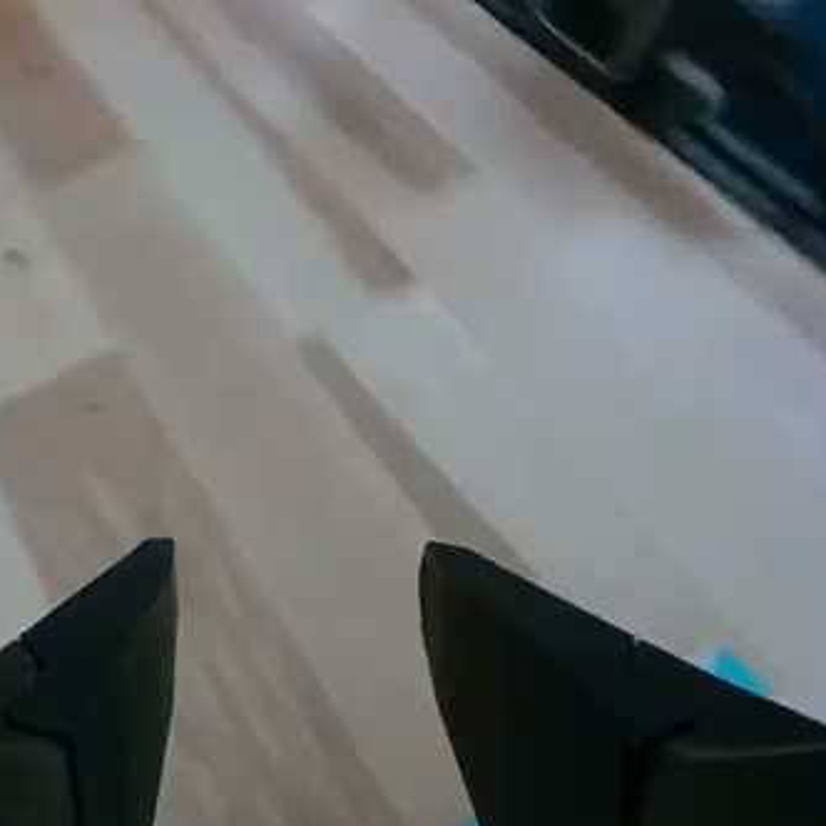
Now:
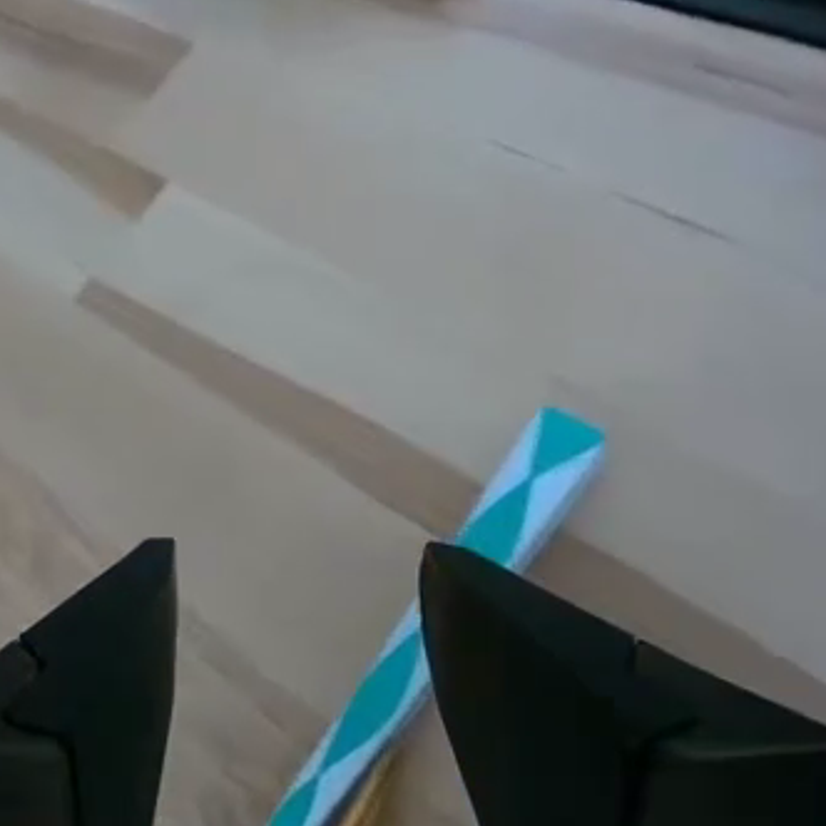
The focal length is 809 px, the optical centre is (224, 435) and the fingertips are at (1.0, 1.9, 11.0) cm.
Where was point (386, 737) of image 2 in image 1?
out of view
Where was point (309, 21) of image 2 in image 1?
[585, 200]
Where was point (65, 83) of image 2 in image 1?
[345, 146]
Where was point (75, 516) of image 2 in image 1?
[235, 547]
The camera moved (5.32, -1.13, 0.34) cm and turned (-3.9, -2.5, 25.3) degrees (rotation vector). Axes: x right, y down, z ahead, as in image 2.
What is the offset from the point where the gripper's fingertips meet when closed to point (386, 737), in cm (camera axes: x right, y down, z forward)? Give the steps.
Same point in image 1: out of view, so can't triangulate
Depth by eye ~ 13.2 cm
Right of the camera = (x - centre x) * depth / focal length = (386 - 224) * 13.2 / 809 = 2.6 cm
Down from the camera = (y - centre y) * depth / focal length = (737 - 435) * 13.2 / 809 = 4.9 cm
Offset = (right, down, depth) - fingertips = (2.6, 4.9, 13.2) - (1.0, 1.9, 11.0) = (1.6, 3.0, 2.2) cm
If I closed now, would that point be between the fingertips? no
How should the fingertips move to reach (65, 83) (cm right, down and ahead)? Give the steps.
Same point in image 1: (345, 146)
Lens distortion: small
Without the rotation = (345, 146) rotated by (3.9, 2.5, -25.3) degrees = (232, 50)
Disparity in x = 232 - 65 = 167 px
Pixels from centre = 232 - 224 = 8 px
Depth = (focal length * move right - pixels from centre * move ahead) / disparity = (809 * 5.32 - 8 * 0.34) / 167 = (4303.88 - 2.72) / 167 = 4301.16 / 167 = 25.8 cm
Right of the camera = (x - centre x) * depth / focal length = (65 - 224) * 25.8 / 809 = -5.1 cm
Down from the camera = (y - centre y) * depth / focal length = (83 - 435) * 25.8 / 809 = -11.2 cm
Offset = (right, down, depth) - fingertips = (-5.1, -11.2, 25.8) - (1.0, 1.9, 11.0) = (-6.1, -13.1, 14.8) cm
If I closed now, would that point be between the fingertips? no
